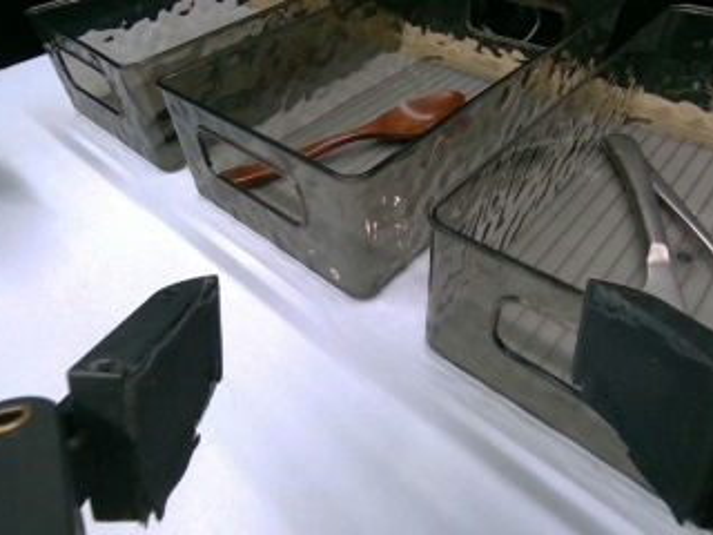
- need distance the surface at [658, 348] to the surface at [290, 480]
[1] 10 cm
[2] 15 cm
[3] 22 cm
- 2
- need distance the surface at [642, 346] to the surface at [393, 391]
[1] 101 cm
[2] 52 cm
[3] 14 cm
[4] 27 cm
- 3
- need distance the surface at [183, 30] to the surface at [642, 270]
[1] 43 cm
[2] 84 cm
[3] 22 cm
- 1
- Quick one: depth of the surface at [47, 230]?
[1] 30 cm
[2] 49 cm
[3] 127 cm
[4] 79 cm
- 1
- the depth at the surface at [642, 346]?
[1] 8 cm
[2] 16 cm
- 1
